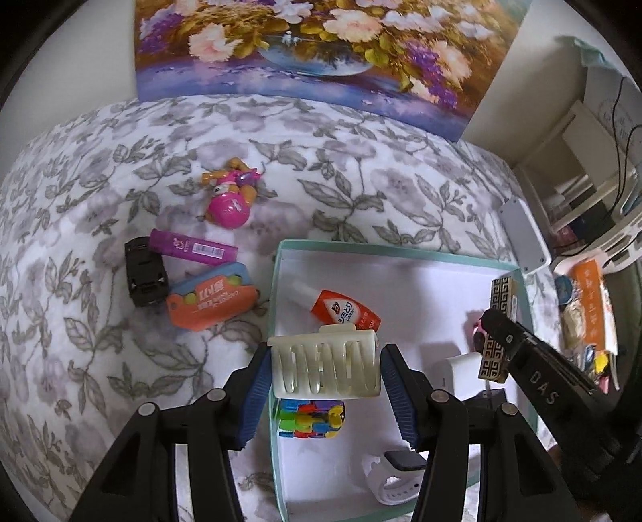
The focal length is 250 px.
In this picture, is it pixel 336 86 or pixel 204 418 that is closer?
pixel 204 418

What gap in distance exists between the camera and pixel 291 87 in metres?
0.285

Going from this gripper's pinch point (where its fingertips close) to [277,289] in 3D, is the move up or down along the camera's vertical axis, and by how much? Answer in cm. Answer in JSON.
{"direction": "up", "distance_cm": 2.9}

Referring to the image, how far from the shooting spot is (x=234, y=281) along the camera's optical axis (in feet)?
0.564

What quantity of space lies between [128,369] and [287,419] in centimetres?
14.0

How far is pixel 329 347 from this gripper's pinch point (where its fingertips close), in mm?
22

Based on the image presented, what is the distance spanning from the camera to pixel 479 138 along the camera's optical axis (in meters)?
0.391

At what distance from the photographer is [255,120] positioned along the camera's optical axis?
0.864 ft

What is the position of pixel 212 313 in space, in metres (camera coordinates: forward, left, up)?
(0.161, 0.080, -0.022)

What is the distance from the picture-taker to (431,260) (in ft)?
0.722

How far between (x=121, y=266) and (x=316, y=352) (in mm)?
201

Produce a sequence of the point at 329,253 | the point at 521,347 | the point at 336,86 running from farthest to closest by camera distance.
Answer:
the point at 336,86
the point at 329,253
the point at 521,347

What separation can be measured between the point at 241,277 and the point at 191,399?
0.103m

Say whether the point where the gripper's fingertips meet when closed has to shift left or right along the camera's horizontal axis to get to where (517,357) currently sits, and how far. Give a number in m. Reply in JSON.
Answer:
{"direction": "right", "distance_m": 0.088}

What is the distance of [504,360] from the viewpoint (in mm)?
132

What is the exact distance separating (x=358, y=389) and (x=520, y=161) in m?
0.675

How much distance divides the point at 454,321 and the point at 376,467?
0.513ft

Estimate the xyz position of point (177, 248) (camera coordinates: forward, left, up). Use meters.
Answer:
(0.171, 0.118, 0.027)

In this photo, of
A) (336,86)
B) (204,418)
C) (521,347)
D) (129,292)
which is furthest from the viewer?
(336,86)

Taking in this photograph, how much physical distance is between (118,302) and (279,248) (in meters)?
0.156

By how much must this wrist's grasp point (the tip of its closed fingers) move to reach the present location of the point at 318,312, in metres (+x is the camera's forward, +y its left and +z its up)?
(0.052, 0.004, 0.013)

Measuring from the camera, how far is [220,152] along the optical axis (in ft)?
0.729

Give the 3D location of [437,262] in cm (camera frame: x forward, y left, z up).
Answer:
(22.4, -11.0, 2.0)

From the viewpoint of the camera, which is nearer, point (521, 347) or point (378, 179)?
point (521, 347)

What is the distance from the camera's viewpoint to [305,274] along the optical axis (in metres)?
0.204

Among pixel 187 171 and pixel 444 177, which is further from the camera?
pixel 444 177

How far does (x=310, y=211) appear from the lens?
224 mm
